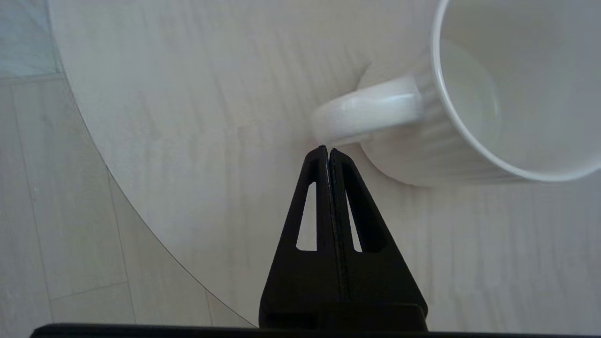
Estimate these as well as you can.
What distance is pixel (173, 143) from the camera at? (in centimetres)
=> about 17.8 cm
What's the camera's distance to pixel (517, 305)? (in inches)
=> about 8.2 in
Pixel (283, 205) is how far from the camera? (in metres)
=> about 0.188 m
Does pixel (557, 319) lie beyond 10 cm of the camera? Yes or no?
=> yes
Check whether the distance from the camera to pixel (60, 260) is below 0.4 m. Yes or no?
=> no
